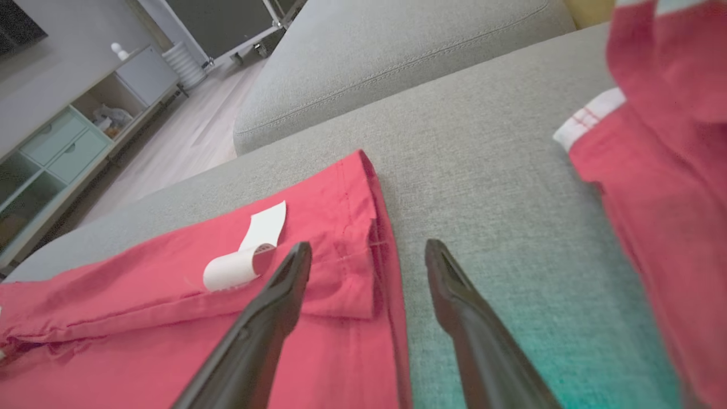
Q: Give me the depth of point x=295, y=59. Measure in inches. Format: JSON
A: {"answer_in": 20.0}
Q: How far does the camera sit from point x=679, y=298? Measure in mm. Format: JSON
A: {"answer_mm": 63}
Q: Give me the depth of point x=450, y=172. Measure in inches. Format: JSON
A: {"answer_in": 6.0}
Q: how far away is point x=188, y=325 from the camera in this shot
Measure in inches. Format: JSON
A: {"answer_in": 5.4}
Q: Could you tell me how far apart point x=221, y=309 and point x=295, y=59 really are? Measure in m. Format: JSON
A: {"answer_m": 0.487}
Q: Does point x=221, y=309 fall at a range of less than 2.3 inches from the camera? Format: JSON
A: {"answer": false}
